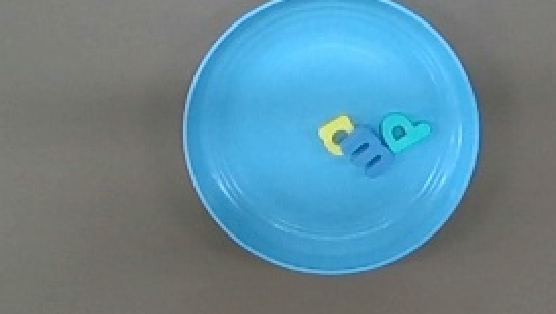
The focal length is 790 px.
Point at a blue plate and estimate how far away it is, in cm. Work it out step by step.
Location: (320, 56)
Endpoints: (184, 132), (477, 132)
Apparent size = 477 - 184 = 293 px
True size ≈ 19.7 cm
Distance = focal length * true size / apparent size = 790 * 19.7 / 293 = 53.1 cm
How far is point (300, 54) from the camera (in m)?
0.537
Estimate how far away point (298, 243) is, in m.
0.553
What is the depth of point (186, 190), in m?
0.561
